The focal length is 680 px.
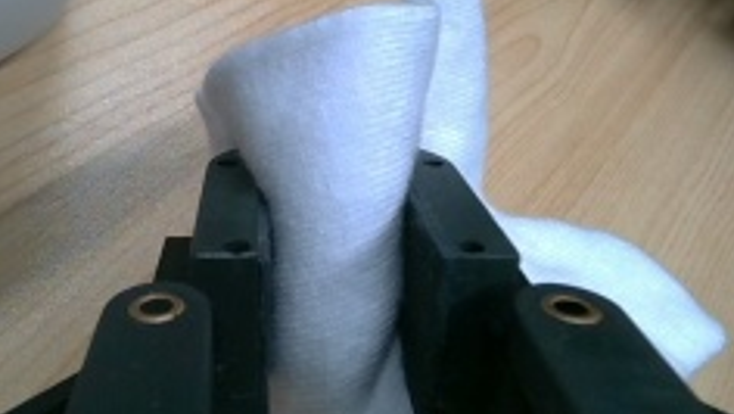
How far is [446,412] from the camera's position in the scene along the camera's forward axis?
0.282 ft

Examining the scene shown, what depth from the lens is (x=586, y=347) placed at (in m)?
0.070

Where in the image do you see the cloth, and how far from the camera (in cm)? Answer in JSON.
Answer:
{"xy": [343, 188], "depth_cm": 9.0}

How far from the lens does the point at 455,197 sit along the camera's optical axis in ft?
0.310

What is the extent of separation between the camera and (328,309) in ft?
0.300

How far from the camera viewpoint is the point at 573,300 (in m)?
0.078

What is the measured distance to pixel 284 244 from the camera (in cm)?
9.2

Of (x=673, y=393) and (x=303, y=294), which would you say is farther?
(x=303, y=294)

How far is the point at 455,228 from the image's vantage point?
0.282 feet

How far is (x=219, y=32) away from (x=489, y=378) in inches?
7.75

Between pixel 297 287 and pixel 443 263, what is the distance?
0.022 m

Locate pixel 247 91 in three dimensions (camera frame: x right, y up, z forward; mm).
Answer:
(-17, 16, 94)

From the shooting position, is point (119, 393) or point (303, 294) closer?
point (119, 393)

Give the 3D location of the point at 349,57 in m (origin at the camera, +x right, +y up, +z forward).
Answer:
(-0.002, 0.020, 0.090)

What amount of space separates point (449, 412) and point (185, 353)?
3.8cm

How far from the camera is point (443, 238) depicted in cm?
8.3

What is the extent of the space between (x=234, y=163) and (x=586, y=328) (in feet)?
0.186
